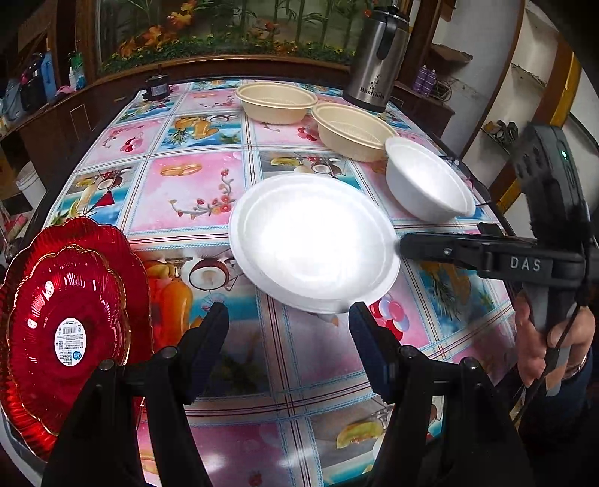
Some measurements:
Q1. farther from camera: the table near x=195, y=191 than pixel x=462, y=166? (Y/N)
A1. N.

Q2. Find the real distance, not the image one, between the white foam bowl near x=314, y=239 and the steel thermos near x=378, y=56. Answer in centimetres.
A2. It's about 50.1 centimetres.

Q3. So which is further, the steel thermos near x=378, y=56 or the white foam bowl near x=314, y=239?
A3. The steel thermos is deeper.

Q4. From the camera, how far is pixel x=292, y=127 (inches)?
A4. Around 14.0 inches.

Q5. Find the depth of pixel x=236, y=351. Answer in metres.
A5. Pixel x=236, y=351 sits about 0.151 metres away.

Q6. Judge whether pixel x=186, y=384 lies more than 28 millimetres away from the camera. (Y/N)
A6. Y.

